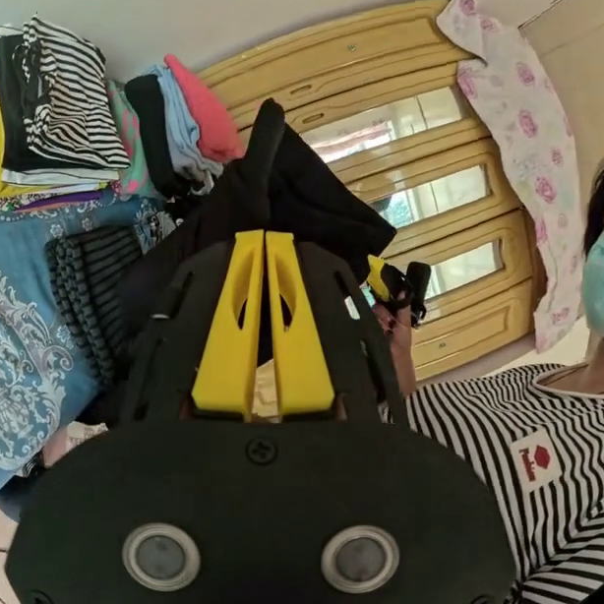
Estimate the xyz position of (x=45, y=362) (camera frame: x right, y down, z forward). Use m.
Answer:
(-0.809, 0.248, 0.649)

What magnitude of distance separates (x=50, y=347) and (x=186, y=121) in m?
1.093

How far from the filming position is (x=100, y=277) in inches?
33.57

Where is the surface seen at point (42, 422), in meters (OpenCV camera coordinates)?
(-0.763, 0.430, 0.579)

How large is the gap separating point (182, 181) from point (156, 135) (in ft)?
0.885

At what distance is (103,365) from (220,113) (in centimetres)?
127.0

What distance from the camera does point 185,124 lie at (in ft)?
3.248

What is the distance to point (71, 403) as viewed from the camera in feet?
2.336

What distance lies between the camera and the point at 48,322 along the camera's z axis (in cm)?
69.1

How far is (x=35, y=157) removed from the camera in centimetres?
43.1

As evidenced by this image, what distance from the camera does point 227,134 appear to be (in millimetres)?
1187

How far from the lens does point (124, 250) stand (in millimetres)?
1027

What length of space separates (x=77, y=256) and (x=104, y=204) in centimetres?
44.0

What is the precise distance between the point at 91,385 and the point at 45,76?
1.053m

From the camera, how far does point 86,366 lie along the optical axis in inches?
32.03

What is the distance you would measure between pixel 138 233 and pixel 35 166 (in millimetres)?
705

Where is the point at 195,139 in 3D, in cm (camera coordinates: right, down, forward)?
(-47.5, -72.7, 103.5)

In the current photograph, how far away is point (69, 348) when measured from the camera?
757 millimetres
